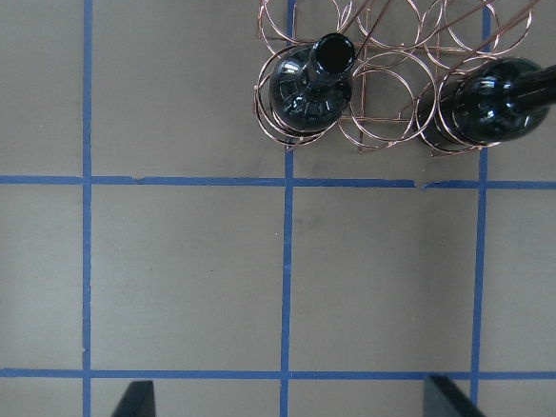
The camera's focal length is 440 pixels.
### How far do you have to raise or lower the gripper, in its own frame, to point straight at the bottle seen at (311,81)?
Up: 14.7 centimeters.

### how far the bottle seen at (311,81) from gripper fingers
Approx. 22.9 centimeters.

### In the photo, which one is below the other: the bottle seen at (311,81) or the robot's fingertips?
The robot's fingertips.

